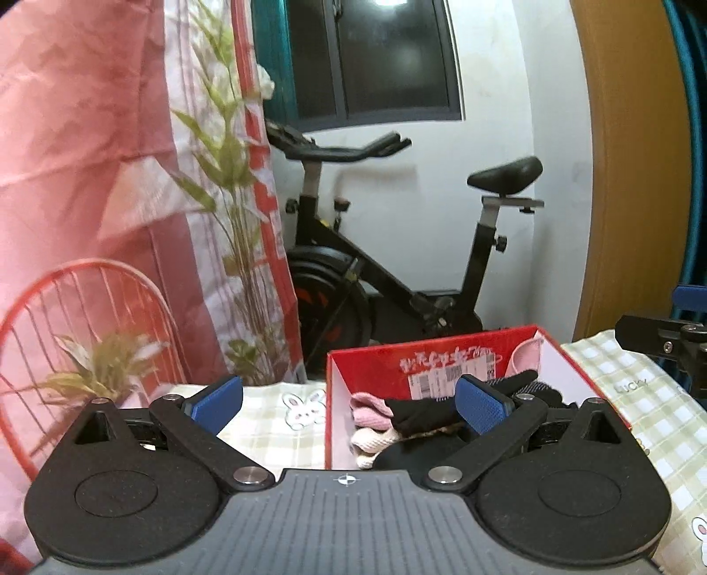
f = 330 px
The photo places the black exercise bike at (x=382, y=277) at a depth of 111 centimeters.
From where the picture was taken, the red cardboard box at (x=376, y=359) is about 43 centimeters away.
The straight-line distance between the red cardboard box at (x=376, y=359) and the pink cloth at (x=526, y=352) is 22 centimeters.
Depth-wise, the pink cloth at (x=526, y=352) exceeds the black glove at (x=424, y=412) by 11 centimeters.
